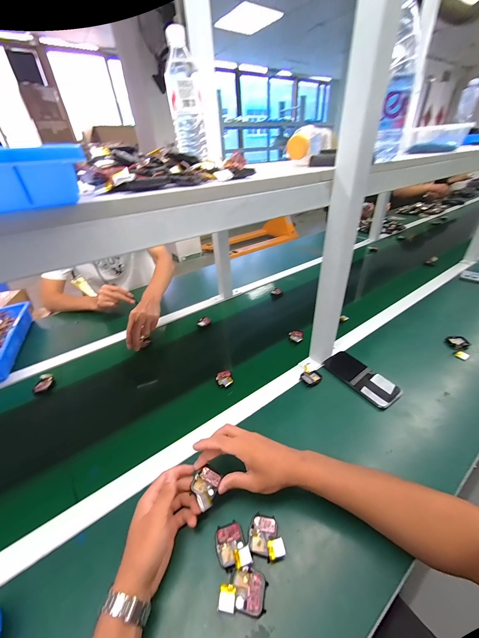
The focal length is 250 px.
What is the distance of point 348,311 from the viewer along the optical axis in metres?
1.35

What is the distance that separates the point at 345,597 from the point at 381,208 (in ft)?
4.40

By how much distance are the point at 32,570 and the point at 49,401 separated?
334 mm

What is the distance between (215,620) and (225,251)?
0.77 m

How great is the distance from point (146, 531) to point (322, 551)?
231 millimetres

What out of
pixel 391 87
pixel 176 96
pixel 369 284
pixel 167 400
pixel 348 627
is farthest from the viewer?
pixel 369 284

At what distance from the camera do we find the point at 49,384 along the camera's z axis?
0.59m

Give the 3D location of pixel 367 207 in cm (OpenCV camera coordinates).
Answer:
(74.9, -65.3, 143.4)

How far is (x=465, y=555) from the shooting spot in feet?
0.91

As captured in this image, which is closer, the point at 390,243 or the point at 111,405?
the point at 111,405

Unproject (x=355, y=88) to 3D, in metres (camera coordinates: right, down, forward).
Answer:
(0.157, -0.312, 0.333)

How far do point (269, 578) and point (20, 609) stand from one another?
0.30m

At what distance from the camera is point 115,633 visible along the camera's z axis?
0.802 ft

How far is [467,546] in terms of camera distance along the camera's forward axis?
0.28 meters

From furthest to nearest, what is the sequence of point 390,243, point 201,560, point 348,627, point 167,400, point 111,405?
point 390,243
point 167,400
point 111,405
point 201,560
point 348,627

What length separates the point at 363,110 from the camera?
33.7 centimetres

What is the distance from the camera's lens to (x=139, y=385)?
102.0 cm

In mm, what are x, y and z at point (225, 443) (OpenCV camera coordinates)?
(-20, 179, 351)

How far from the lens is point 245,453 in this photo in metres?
0.35

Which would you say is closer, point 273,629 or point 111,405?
point 273,629

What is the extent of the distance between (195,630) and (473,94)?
5.575ft

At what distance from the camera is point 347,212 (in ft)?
1.35

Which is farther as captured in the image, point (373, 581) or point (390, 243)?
point (390, 243)
